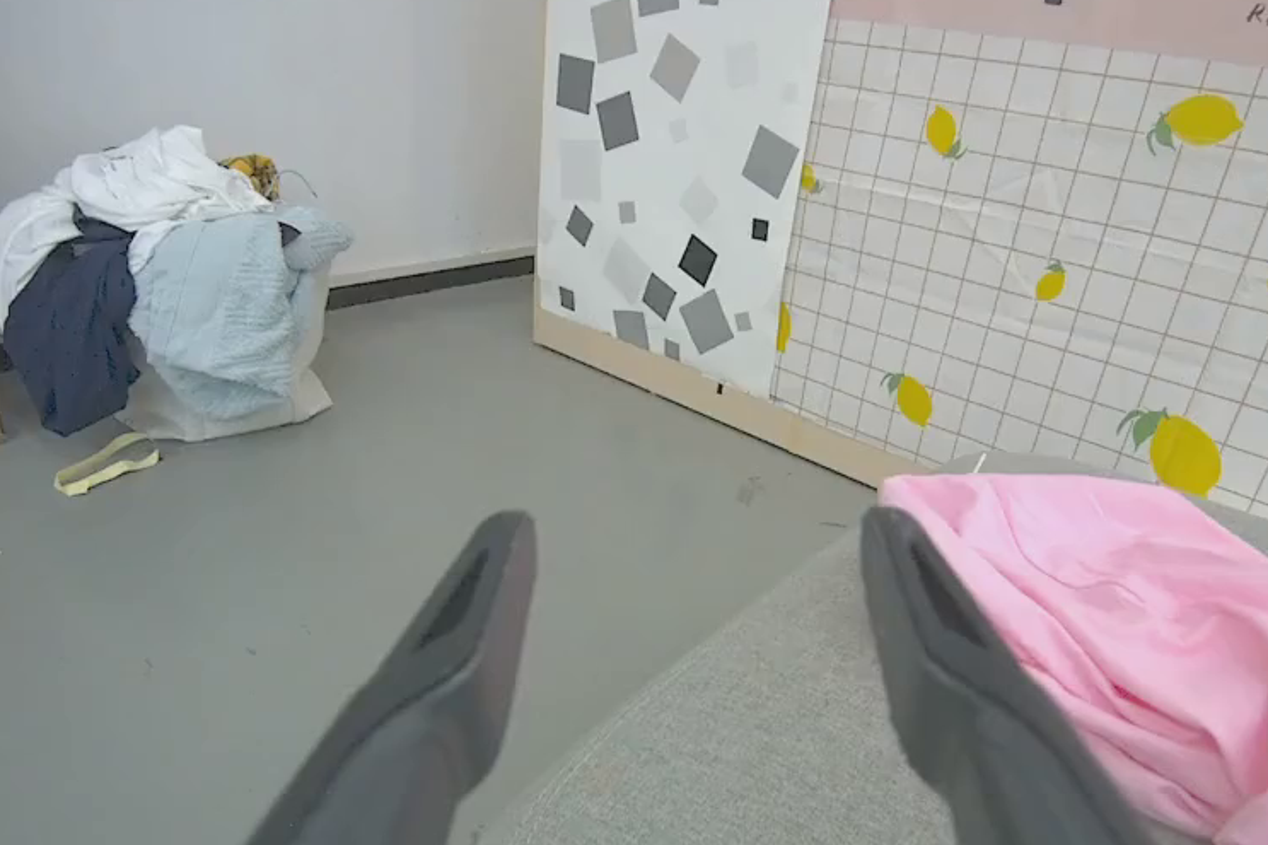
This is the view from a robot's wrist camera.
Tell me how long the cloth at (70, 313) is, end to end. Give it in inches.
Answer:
Probably 9.5 in.
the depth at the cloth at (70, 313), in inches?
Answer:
Around 40.1 in.
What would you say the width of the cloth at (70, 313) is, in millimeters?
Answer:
I'd estimate 153 mm.
